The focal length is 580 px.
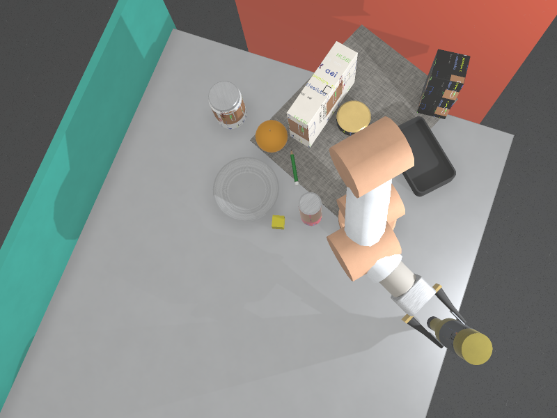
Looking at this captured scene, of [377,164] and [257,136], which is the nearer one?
[377,164]

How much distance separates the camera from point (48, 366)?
1.39 meters

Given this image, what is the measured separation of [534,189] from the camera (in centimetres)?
217.6

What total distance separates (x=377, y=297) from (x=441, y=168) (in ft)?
1.17

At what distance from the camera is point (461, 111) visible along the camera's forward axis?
218.2cm

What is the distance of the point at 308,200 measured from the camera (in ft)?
4.25

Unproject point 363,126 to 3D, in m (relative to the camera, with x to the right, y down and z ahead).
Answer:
(0.211, -0.204, 1.426)

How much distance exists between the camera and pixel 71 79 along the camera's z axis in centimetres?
243.4

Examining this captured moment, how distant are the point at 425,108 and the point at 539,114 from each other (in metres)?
1.05

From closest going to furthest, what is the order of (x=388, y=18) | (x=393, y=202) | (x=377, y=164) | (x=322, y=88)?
(x=377, y=164)
(x=393, y=202)
(x=322, y=88)
(x=388, y=18)

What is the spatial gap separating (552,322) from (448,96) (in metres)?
1.16

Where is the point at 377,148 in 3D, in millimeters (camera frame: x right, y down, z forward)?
(169, -103, 989)

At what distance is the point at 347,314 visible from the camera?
1364 mm

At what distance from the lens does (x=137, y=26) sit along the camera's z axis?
1379 millimetres

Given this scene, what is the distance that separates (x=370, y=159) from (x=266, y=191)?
49.4 centimetres

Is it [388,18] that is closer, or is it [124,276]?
[124,276]

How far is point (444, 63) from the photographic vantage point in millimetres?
1265
